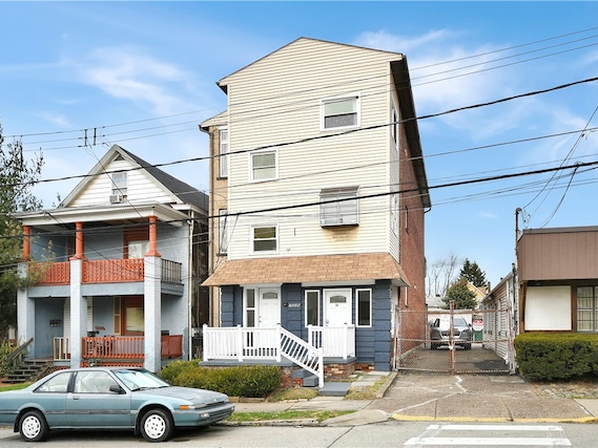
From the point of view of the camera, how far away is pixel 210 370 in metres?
17.7

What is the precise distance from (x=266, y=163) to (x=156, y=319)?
6795mm

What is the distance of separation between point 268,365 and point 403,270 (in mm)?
8066

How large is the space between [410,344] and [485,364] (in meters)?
6.36

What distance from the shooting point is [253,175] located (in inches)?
889

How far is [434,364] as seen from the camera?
72.7 feet

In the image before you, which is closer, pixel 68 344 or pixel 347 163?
pixel 347 163

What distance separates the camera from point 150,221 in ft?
77.6

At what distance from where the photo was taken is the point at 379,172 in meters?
20.8

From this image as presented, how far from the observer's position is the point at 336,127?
21.5 m

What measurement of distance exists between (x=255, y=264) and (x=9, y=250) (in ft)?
31.5

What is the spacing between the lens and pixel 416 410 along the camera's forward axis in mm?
13629

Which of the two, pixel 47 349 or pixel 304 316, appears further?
pixel 47 349

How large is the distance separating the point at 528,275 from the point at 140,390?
35.3ft

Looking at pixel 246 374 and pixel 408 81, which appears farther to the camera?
pixel 408 81

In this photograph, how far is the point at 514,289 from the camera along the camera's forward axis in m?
20.5

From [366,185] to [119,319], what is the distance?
39.5 ft

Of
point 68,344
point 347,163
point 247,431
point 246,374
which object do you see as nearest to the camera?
point 247,431

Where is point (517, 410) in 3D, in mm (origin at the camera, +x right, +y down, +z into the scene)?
(4466, 3821, 13179)

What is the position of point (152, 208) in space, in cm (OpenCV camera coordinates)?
(-525, -57, 2346)

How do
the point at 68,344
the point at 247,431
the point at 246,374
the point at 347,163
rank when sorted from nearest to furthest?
the point at 247,431 → the point at 246,374 → the point at 347,163 → the point at 68,344

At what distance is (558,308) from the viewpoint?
59.8 feet

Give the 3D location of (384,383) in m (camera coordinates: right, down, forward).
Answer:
(2.27, 4.26, 17.27)
